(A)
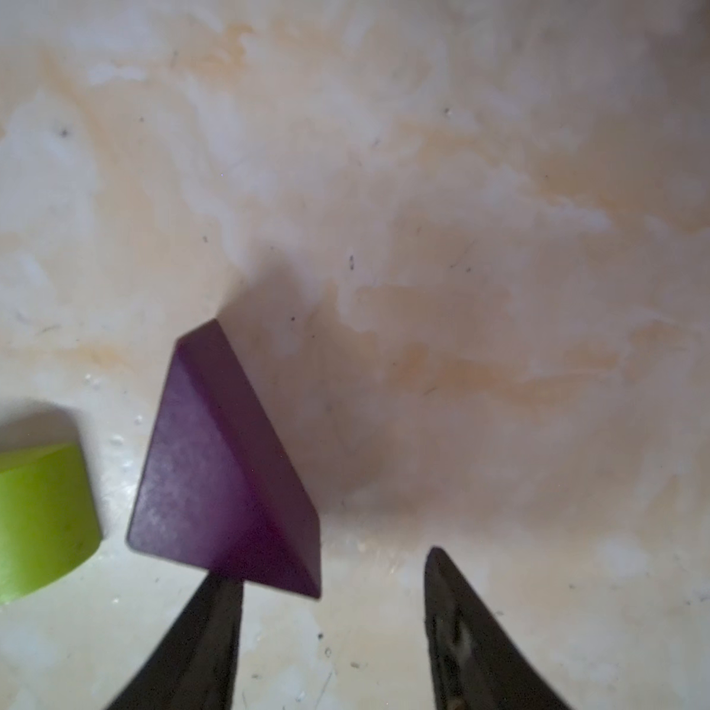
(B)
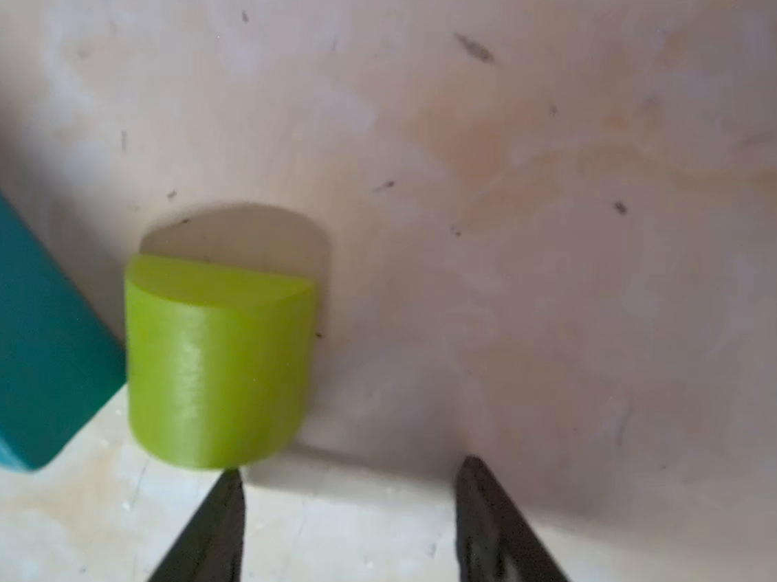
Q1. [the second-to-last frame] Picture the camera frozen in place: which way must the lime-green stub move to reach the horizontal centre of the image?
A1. Right.

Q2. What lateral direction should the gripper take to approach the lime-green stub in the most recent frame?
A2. Left.

